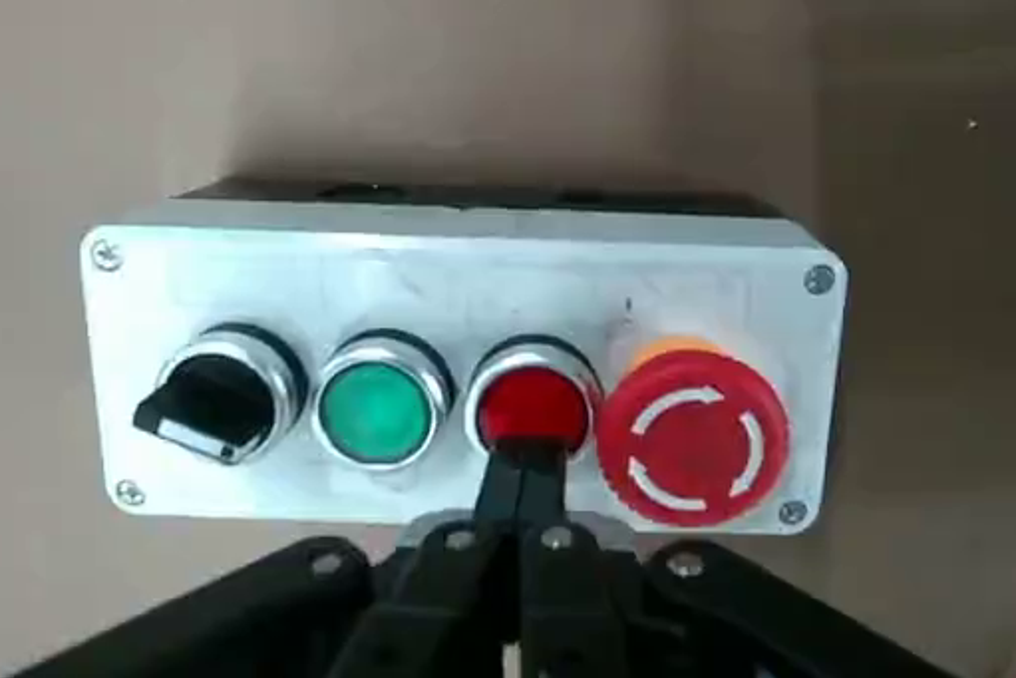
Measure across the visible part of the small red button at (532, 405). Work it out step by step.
True span: about 2.3 cm
Edges: (480, 403), (587, 409)
Span in pixels = sqrt((587 - 480)^2 + (409 - 403)^2) = 107 px
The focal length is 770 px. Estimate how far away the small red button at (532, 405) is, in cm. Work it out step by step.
Depth = focal length * true span / span in pixels = 770 * 2.3 / 107 = 16.6 cm
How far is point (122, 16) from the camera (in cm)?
21.9
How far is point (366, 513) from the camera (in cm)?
17.4
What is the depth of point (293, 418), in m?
0.166
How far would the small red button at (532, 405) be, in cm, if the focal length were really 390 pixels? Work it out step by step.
Depth = focal length * true span / span in pixels = 390 * 2.3 / 107 = 8.4 cm
